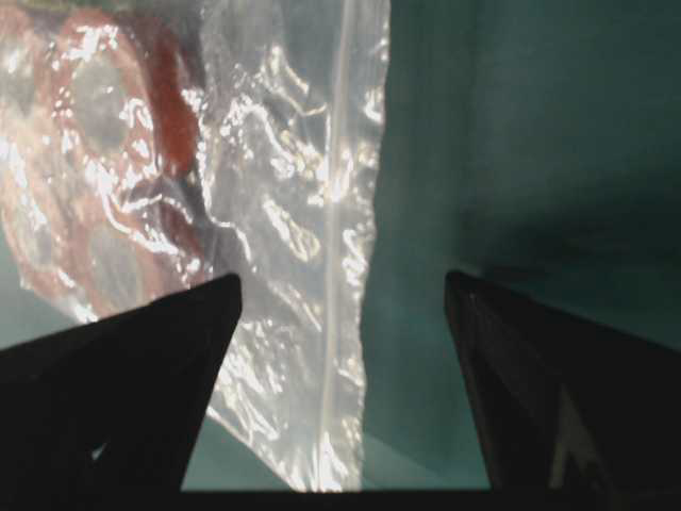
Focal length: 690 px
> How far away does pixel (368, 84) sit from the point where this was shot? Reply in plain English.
About 16.6 centimetres from the camera.
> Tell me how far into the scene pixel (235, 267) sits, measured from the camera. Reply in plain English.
That's 21.9 centimetres.
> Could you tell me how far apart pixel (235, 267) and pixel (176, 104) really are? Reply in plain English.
About 5.4 centimetres apart.
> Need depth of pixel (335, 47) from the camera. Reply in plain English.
Pixel (335, 47) sits about 16.9 centimetres away.
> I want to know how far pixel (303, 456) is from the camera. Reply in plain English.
Estimated at 22.4 centimetres.
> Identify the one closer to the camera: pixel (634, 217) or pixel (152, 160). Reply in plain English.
Pixel (634, 217), I think.
